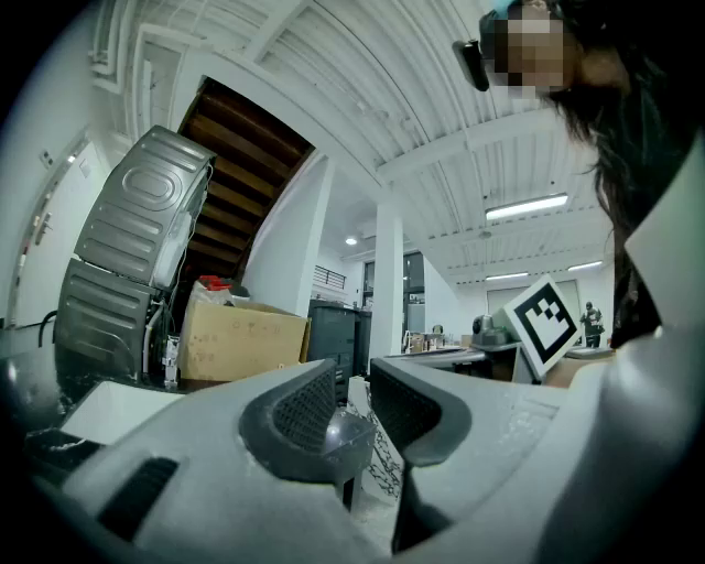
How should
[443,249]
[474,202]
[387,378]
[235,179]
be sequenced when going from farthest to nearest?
[443,249] → [474,202] → [235,179] → [387,378]

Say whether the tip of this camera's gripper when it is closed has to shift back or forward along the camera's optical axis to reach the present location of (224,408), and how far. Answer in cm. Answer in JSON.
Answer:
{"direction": "back", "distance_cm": 6.7}

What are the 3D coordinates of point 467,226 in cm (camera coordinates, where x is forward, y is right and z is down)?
(261.4, 208.6, -96.8)

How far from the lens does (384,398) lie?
0.086m

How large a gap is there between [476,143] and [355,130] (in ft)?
3.878

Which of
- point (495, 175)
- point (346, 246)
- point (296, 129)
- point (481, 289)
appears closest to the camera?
point (296, 129)

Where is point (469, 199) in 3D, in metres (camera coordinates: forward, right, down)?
(2.015, 1.711, -1.167)

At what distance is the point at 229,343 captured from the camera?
54.6 centimetres

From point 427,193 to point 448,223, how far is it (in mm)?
865

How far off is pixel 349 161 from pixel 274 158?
801mm

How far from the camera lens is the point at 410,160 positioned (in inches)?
59.59

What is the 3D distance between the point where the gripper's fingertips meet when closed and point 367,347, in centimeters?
187.1

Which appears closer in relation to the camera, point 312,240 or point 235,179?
point 312,240

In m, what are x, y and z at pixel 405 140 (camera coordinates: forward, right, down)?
(1.407, 0.555, -1.462)

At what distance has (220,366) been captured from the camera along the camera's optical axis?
0.510 m

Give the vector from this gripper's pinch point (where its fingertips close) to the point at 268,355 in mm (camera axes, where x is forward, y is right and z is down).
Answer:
(556, -390, 290)

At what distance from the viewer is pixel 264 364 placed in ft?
2.135

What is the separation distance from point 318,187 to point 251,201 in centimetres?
92.0

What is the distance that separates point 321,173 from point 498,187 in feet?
7.587

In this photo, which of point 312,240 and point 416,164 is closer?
point 312,240

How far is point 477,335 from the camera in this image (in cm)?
15.5

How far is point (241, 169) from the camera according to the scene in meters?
1.369

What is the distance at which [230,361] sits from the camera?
54.1 centimetres

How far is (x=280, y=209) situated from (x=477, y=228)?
3315mm

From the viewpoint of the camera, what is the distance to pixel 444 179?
5.864 ft

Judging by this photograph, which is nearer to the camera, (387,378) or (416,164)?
(387,378)

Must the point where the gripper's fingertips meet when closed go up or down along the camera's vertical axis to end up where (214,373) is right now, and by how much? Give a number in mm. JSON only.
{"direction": "down", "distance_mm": 317}
